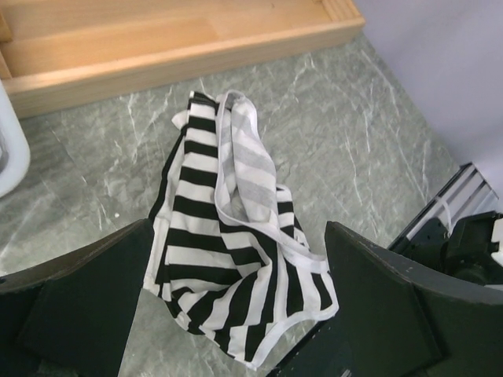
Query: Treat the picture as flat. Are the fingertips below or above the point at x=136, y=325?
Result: In the picture, the fingertips are above the point at x=136, y=325.
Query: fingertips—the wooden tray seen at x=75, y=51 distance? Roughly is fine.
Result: 38cm in a straight line.
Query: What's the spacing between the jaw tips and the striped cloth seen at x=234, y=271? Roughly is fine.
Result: About 23cm.
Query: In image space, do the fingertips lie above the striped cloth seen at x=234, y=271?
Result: Yes.
